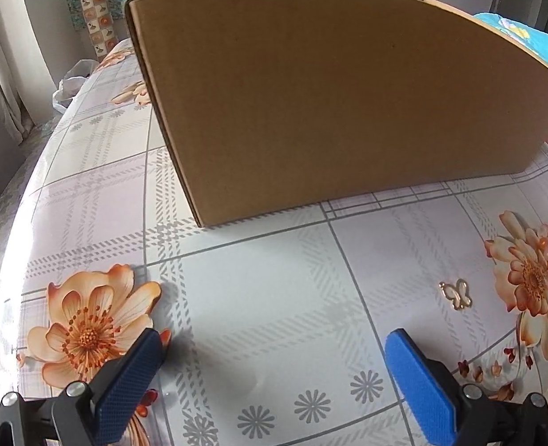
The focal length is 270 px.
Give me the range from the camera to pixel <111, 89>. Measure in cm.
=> 26.2 centimetres
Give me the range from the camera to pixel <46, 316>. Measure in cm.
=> 10.6 centimetres
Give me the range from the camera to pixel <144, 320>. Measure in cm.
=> 11.1 centimetres
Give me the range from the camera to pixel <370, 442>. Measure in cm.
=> 8.0 centimetres
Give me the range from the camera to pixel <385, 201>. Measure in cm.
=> 15.2 centimetres
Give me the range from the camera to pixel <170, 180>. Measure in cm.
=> 16.3 centimetres
